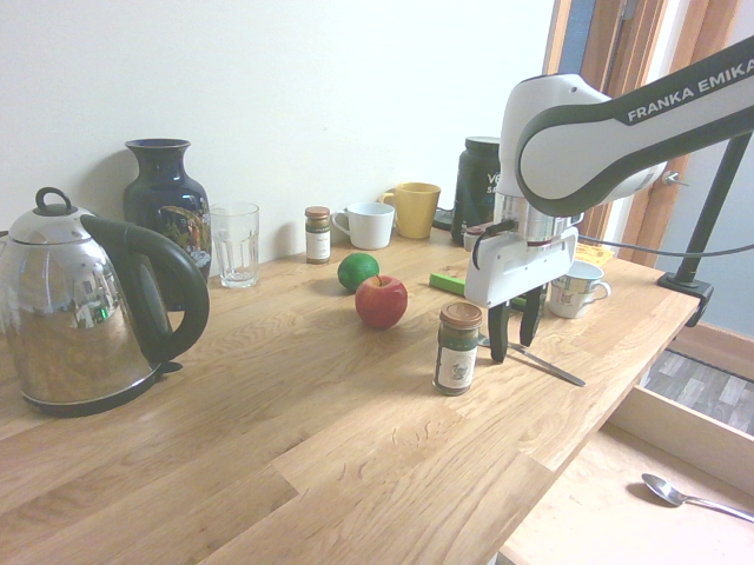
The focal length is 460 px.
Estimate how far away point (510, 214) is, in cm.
54.9
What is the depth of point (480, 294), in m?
0.541
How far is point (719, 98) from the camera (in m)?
0.328
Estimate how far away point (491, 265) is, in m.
0.527
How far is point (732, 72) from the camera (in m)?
0.320
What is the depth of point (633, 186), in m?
0.449
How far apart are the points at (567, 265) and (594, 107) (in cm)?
29.9
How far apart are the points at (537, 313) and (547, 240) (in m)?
0.125
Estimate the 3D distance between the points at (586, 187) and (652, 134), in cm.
6.2
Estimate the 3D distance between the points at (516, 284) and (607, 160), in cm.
21.6
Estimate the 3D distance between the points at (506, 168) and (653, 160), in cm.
19.6
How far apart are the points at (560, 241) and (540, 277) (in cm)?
5.9
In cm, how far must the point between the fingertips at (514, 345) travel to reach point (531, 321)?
4.3
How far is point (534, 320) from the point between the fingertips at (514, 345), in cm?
4.6
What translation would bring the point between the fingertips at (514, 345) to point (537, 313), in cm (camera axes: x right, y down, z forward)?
3.2, -4.5, -0.3
